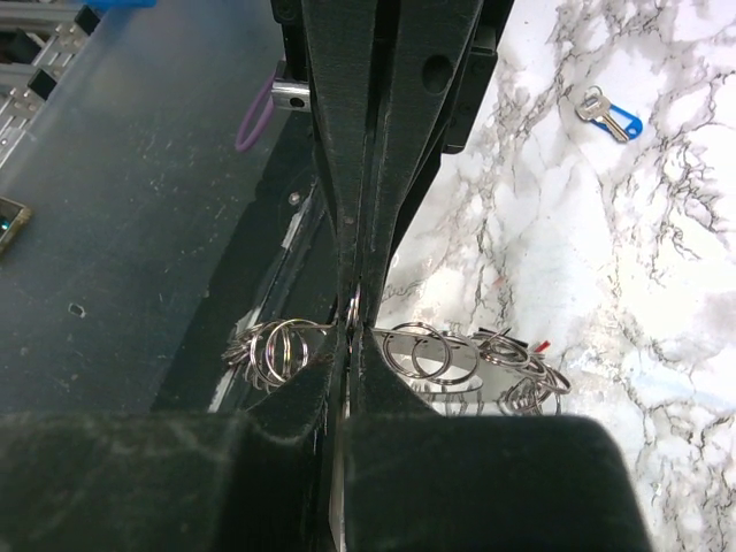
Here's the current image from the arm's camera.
1. Give the straight-line distance between the silver key and the tool tip.
Options: 90 millimetres | 340 millimetres | 218 millimetres | 140 millimetres
340 millimetres
